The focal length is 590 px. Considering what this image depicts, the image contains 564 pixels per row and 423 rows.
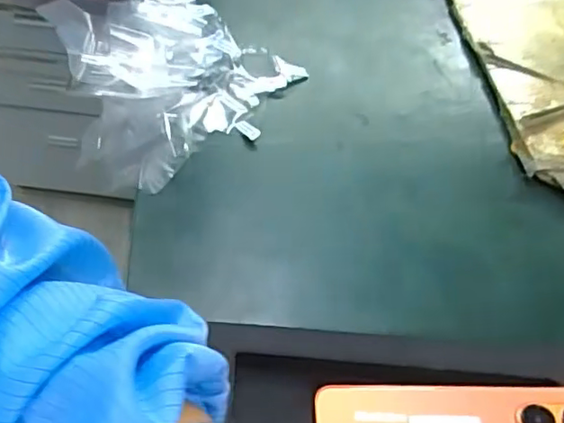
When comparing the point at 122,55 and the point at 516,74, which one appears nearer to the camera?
the point at 122,55

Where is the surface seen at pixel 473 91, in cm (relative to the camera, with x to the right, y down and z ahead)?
(16.4, -10.7, 56.9)

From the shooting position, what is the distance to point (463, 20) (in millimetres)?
627

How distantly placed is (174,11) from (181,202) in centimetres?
19.1

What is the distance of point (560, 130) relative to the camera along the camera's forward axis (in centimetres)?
52.1

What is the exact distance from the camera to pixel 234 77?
0.54 metres

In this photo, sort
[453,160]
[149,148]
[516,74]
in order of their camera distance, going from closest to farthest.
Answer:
[149,148], [453,160], [516,74]

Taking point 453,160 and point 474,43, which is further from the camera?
point 474,43

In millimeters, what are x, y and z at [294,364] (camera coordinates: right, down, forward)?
(5, 90, 350)

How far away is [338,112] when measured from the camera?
53.6 centimetres

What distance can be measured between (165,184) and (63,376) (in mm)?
275

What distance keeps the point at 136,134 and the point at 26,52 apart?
63.6 centimetres

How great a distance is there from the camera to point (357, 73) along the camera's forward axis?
1.889 feet

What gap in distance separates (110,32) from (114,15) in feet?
0.08

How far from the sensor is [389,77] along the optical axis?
575 millimetres

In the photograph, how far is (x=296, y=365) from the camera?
0.35m

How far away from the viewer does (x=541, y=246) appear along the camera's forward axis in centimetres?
46.1

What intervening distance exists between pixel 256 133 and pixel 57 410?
0.34 m

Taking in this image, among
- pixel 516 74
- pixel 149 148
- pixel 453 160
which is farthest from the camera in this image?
pixel 516 74

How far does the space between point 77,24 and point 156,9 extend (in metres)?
0.07

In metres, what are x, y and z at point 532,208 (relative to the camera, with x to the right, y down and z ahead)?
(0.182, -0.001, 0.484)

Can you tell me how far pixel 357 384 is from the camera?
0.35 meters

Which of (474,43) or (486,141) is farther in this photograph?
(474,43)
